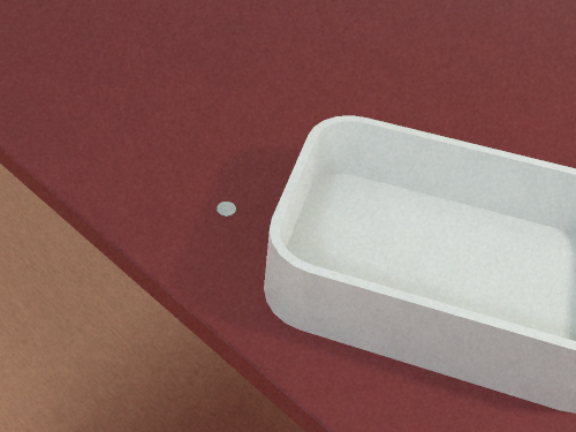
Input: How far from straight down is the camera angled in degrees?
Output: roughly 43°
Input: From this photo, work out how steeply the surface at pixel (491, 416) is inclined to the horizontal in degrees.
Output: roughly 0°
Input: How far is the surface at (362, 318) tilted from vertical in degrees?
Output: roughly 0°
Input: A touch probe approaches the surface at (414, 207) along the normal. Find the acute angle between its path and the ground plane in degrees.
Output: roughly 90°
